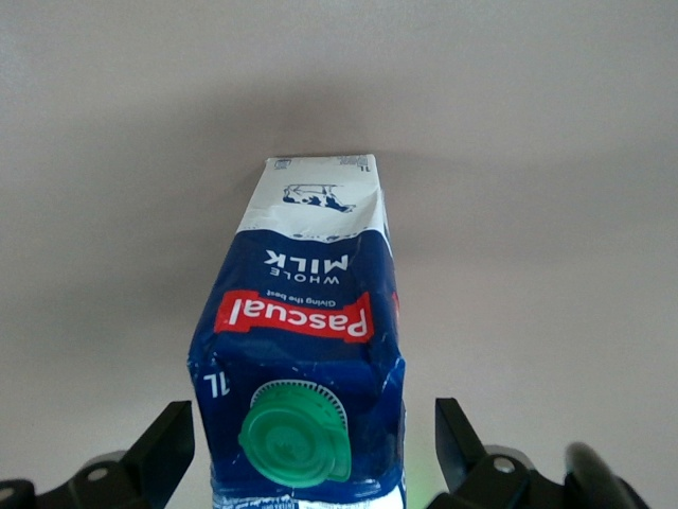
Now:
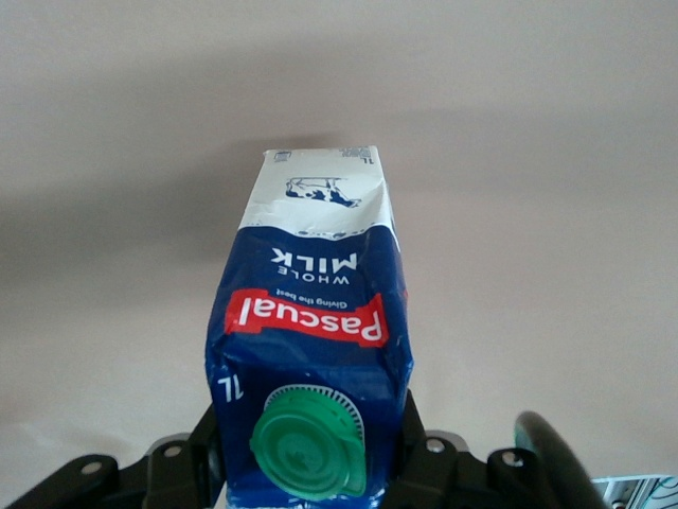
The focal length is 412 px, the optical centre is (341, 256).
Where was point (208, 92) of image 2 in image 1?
[141, 97]
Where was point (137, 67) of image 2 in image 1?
[43, 66]
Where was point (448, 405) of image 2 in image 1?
hidden
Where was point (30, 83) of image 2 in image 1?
out of view
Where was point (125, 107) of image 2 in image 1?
[34, 122]
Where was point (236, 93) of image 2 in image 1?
[180, 97]
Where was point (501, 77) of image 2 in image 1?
[537, 57]
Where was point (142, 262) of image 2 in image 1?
[80, 322]
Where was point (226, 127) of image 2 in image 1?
[170, 143]
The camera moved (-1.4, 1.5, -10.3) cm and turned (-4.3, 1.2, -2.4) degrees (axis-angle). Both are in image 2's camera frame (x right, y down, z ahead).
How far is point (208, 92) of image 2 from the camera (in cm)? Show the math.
Match in image 1: (141, 97)
Lens distortion: small
Without the rotation = (141, 97) rotated by (4.3, -1.2, 2.4) degrees = (131, 49)
Shift in x = 131 − 208 = -77 px
Pixels from centre = 131 − 341 = -210 px
Depth = (focal length × move right − pixels from centre × move ahead) ÷ shift = (412 × (-1.4) − (-210) × (-10.3)) ÷ (-77) = (-576.8 − 2163) ÷ (-77) = -2739.8 ÷ (-77) = 35.6 cm
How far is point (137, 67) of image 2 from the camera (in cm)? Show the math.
Match in image 1: (43, 66)
Lens distortion: small
Without the rotation = (43, 66) rotated by (4.3, -1.2, 2.4) degrees = (27, 10)
Shift in x = 27 − 137 = -110 px
Pixels from centre = 27 − 341 = -314 px
Depth = (focal length × move right − pixels from centre × move ahead) ÷ shift = (412 × (-1.4) − (-314) × (-10.3)) ÷ (-110) = (-576.8 − 3234.2) ÷ (-110) = -3811 ÷ (-110) = 34.6 cm
